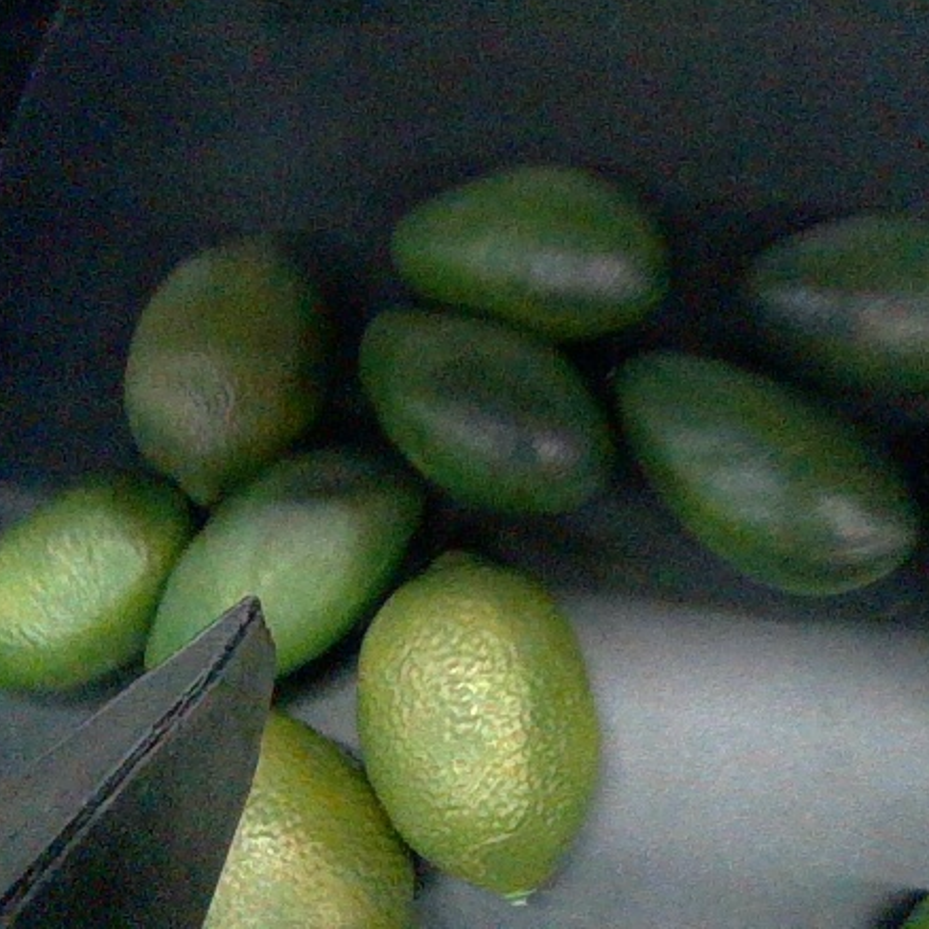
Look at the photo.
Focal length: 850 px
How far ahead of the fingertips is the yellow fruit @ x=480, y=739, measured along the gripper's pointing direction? About 62 millimetres.
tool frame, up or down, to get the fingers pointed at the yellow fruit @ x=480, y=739 Move the gripper down.
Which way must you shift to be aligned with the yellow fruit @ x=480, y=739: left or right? The yellow fruit @ x=480, y=739? left.
